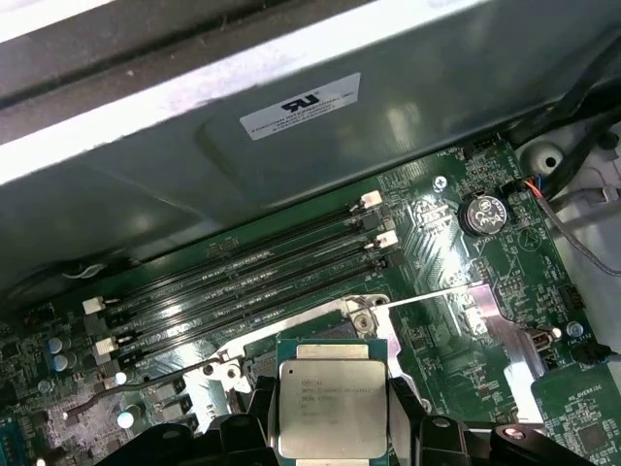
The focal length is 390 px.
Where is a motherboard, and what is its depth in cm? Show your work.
Location: (162, 342)
Opposite edges: (44, 302), (581, 301)
Size in pixels = √((581 - 44)² + (302 - 301)²) = 537 px
Real size ≈ 27.7 cm
Depth = focal length × real size / size in pixels = 390 × 27.7 / 537 = 20.1 cm
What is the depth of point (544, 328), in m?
0.188
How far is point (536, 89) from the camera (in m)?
0.165
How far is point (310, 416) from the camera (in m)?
0.144
